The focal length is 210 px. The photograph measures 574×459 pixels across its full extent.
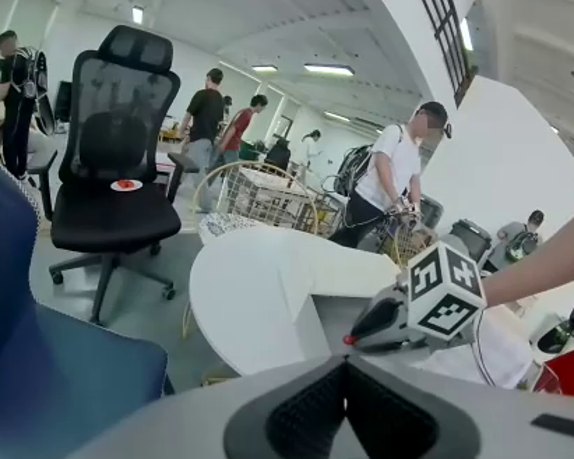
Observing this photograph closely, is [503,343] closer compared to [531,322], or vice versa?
[503,343]

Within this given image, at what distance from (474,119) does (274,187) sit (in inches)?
142.37

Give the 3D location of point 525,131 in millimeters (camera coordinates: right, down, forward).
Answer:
(3596, -1770, 1868)

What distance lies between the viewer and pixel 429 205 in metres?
2.588

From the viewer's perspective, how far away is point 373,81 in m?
3.412

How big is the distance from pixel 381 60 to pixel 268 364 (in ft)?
12.689

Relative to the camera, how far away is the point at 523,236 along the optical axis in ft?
4.938

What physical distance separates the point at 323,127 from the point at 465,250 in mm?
5204

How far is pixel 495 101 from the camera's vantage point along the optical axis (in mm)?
2234

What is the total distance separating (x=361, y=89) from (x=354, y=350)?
523.1cm

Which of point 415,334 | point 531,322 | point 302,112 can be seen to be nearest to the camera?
point 415,334

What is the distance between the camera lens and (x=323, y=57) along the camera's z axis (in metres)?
3.417

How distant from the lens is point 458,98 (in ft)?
8.947

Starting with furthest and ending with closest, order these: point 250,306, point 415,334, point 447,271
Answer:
1. point 250,306
2. point 415,334
3. point 447,271

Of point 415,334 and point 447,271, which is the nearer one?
point 447,271

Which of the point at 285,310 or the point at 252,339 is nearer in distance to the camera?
the point at 252,339

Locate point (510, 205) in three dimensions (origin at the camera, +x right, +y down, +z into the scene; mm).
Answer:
(3288, -483, 2060)

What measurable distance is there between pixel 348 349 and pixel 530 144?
13.856ft

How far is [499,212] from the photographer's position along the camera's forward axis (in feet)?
7.152

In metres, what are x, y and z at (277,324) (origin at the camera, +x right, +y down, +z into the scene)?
(-0.020, 0.143, 0.307)

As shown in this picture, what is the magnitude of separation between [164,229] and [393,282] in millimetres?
840

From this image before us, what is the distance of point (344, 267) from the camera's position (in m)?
0.381

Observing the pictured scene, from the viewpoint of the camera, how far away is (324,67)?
318.2 cm
